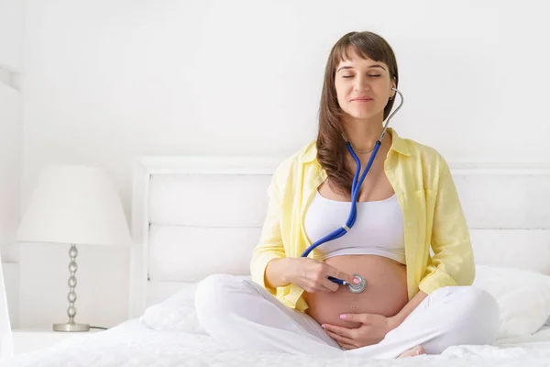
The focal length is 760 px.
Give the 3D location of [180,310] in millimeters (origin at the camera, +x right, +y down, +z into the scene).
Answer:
(-280, 374, 2248)

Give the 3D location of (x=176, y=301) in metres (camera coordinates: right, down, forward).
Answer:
(-0.30, 0.36, 2.34)

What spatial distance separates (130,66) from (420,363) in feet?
6.79

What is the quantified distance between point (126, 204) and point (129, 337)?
40.5 inches

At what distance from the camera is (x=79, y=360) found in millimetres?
1273

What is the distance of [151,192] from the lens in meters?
2.86

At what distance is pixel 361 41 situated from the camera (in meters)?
1.86

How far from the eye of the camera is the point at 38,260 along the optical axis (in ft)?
9.82

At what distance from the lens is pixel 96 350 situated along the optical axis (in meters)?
1.37

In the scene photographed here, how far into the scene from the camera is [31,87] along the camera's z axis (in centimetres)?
304

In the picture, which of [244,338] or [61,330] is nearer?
[244,338]

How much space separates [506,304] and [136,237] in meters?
1.39

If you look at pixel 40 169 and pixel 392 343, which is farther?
pixel 40 169

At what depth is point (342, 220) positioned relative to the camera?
5.90 ft

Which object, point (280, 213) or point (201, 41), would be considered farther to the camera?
point (201, 41)

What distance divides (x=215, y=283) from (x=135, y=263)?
1.28 meters

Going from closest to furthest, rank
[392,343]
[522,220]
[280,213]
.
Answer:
[392,343]
[280,213]
[522,220]

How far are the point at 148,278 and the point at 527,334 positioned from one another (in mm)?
1395

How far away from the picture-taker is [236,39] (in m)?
2.96

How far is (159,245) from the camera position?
2834 mm

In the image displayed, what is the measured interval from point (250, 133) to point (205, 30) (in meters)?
0.44

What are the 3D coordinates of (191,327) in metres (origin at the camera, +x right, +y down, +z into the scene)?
(-0.24, 0.41, 2.16)

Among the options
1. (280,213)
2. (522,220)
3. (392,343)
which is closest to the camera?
(392,343)
